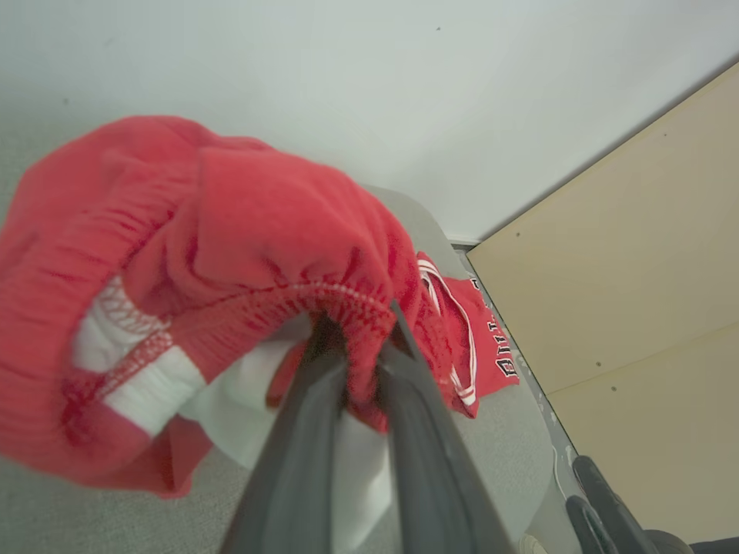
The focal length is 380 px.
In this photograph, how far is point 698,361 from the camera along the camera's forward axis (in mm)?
883

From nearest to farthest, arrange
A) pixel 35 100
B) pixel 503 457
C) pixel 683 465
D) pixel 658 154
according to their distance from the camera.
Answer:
pixel 35 100 → pixel 503 457 → pixel 683 465 → pixel 658 154

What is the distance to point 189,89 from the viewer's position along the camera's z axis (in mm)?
455

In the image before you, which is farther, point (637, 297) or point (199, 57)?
point (637, 297)

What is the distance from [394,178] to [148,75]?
525 mm

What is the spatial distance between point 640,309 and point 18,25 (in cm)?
127.1

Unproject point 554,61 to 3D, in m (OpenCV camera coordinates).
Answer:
(0.356, -0.414, 0.734)

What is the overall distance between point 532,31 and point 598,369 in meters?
0.868

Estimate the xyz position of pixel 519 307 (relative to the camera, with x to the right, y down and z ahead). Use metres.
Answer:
(0.485, 0.098, 1.222)

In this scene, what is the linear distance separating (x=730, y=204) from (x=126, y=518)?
1.181 metres

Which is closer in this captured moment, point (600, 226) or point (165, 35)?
point (165, 35)

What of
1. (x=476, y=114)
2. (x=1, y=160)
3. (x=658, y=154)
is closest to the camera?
(x=1, y=160)

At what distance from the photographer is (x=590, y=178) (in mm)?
1092

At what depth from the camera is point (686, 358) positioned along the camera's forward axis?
35.50 inches

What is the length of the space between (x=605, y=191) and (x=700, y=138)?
230mm

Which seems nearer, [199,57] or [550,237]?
[199,57]

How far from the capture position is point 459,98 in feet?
2.359

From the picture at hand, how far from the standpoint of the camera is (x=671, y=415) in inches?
36.10

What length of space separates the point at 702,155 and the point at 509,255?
1.758ft

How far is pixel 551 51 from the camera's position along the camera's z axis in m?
0.702

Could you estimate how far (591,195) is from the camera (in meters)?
1.099

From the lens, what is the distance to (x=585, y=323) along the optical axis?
1.076 metres

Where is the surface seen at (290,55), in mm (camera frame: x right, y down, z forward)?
(-103, -291, 486)
